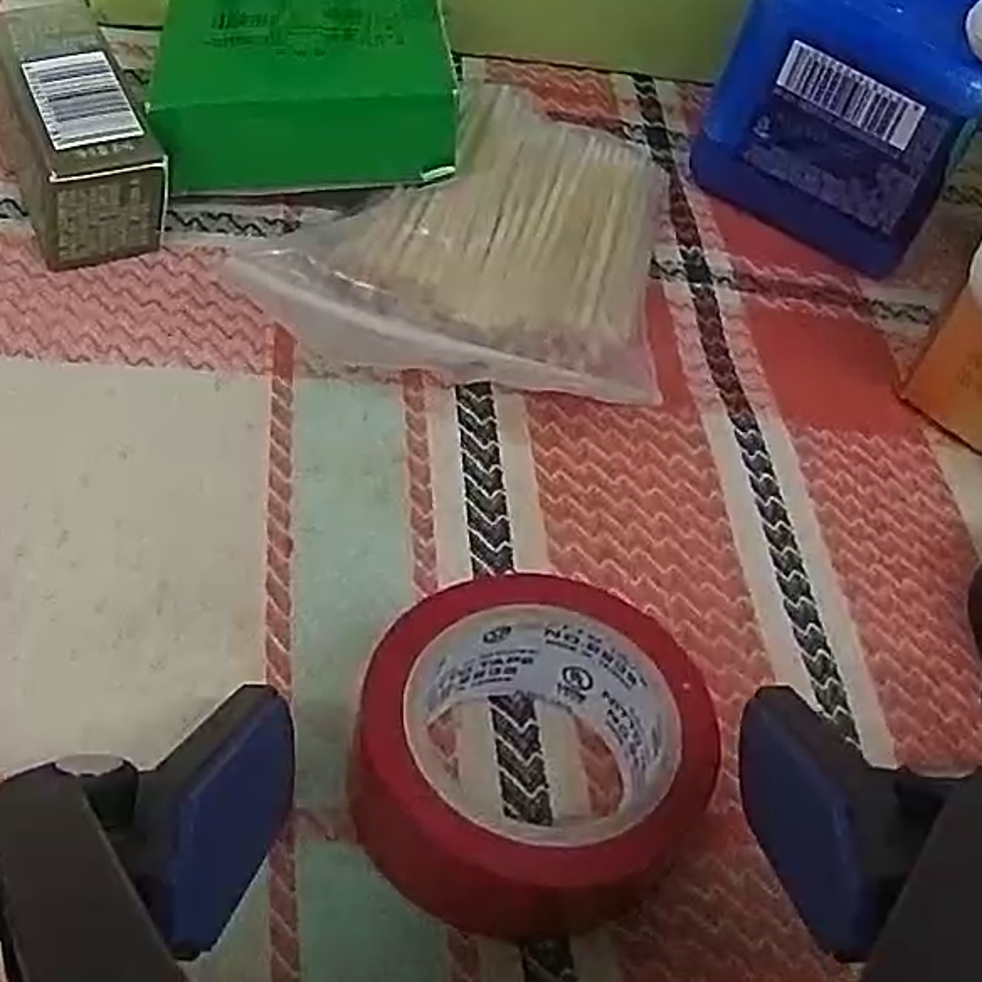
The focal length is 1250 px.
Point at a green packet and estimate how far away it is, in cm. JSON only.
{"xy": [301, 88], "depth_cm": 22.9}
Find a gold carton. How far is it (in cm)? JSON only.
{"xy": [78, 128], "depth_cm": 21.4}
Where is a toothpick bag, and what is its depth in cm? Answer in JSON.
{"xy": [488, 246], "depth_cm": 23.0}
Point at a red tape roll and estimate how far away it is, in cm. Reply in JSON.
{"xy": [533, 752], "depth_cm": 16.9}
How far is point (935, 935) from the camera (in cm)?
7.4
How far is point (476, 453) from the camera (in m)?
0.210
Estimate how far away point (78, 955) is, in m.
0.070
